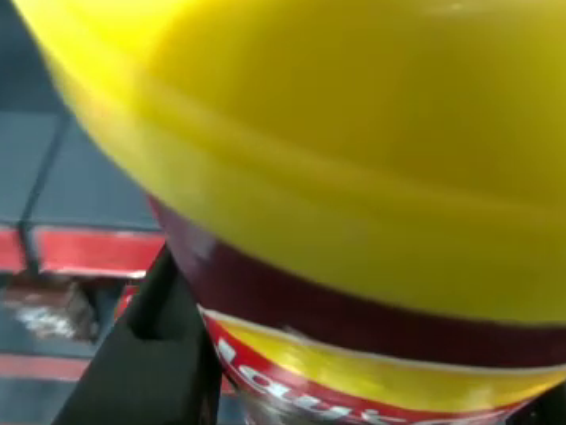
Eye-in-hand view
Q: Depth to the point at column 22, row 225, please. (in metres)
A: 0.477 m
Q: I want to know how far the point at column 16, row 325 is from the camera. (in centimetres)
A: 87.1 cm
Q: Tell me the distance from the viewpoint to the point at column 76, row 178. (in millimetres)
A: 498 mm
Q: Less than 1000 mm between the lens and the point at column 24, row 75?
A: yep
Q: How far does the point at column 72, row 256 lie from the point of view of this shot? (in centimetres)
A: 46.7 cm
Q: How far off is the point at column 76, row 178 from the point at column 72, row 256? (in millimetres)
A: 78 mm
